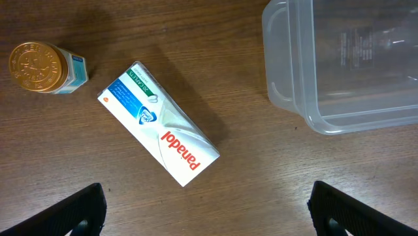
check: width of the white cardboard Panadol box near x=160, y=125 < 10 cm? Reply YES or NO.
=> YES.
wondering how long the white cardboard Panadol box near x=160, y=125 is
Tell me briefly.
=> Looks like 11.9 cm.
